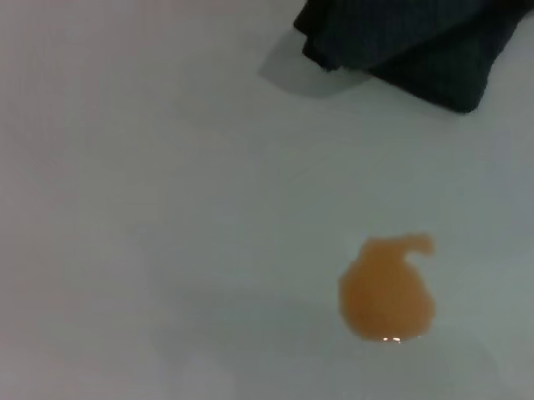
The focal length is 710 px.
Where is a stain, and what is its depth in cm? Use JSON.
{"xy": [388, 306], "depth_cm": 26.7}
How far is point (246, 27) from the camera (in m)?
0.293
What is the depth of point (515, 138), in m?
0.303
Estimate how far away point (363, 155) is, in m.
0.285
